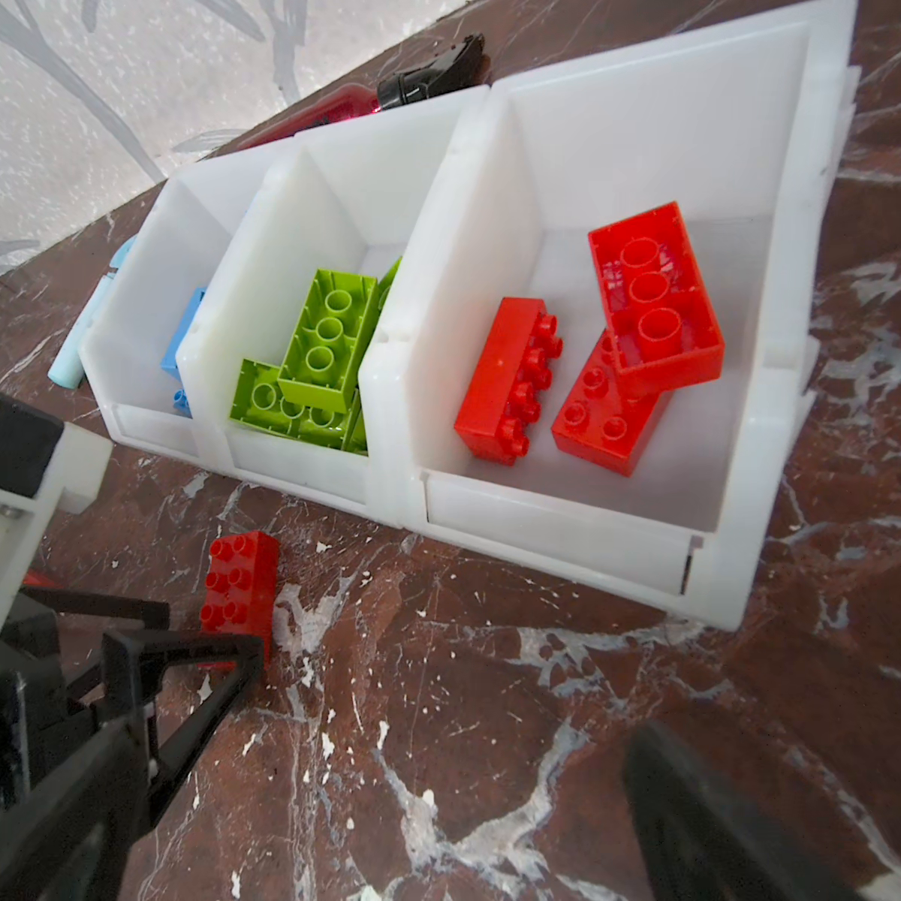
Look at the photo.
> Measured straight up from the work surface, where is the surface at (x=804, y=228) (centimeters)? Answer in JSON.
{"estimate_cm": 8}
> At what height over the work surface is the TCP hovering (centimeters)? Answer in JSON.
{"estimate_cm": 12}
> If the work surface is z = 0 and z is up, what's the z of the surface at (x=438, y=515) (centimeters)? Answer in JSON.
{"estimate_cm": 4}
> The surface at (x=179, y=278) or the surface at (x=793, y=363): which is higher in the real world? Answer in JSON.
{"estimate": "surface at (x=793, y=363)"}
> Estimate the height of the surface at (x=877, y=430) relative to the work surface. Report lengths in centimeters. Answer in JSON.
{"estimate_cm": 0}
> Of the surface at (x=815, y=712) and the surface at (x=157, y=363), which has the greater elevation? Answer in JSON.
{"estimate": "surface at (x=157, y=363)"}
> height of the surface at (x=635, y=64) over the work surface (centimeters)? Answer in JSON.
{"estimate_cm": 8}
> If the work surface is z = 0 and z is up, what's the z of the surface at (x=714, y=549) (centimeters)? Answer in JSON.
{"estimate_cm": 5}
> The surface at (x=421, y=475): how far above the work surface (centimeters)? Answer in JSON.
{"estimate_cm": 5}
